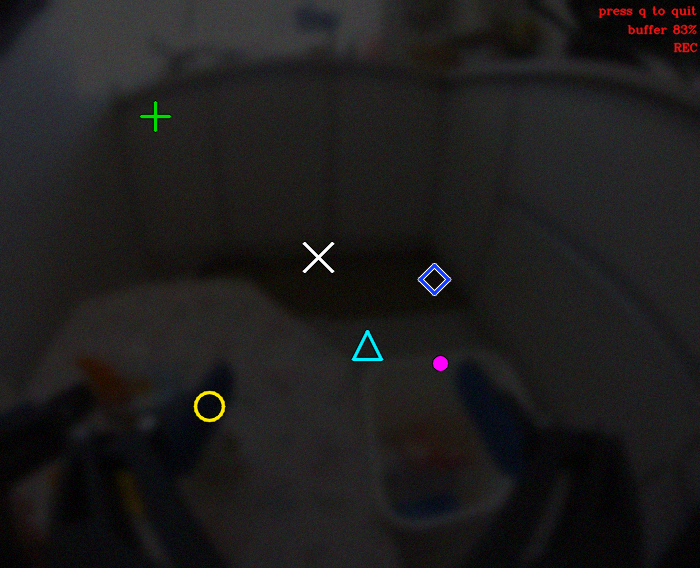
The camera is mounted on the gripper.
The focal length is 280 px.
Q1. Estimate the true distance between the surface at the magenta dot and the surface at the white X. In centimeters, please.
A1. about 81.4 centimeters

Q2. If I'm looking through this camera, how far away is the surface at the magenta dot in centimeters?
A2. about 36.2 centimeters

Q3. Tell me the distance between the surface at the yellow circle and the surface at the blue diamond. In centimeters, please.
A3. about 100.0 centimeters

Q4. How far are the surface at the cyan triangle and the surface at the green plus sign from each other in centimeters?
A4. about 104.5 centimeters

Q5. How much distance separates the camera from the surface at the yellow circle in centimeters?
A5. about 8.0 centimeters

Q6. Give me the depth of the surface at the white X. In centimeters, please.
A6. about 110.4 centimeters

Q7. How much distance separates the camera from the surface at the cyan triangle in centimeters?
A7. about 73.5 centimeters

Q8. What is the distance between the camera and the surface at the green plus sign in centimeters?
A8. about 64.6 centimeters

